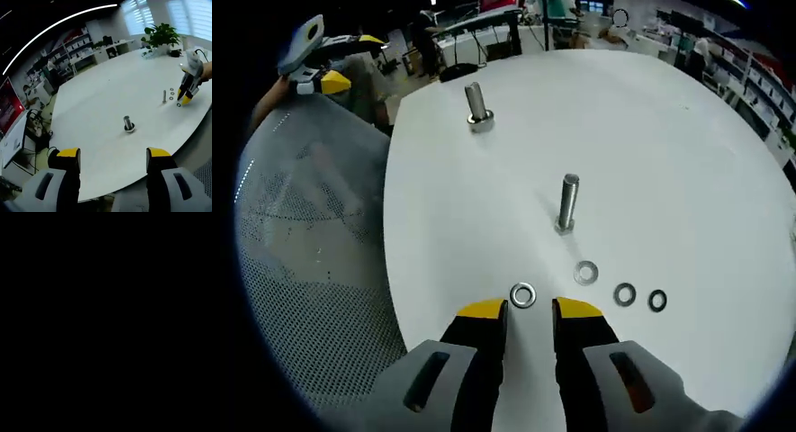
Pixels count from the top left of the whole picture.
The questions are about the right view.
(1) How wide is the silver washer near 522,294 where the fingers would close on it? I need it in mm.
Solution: 20 mm
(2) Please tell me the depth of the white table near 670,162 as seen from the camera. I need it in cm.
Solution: 19 cm
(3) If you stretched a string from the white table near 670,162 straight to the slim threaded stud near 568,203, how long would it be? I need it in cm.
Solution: 19 cm
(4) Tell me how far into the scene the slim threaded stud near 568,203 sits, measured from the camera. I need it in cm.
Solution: 13 cm
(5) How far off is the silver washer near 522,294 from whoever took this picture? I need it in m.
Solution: 0.14 m
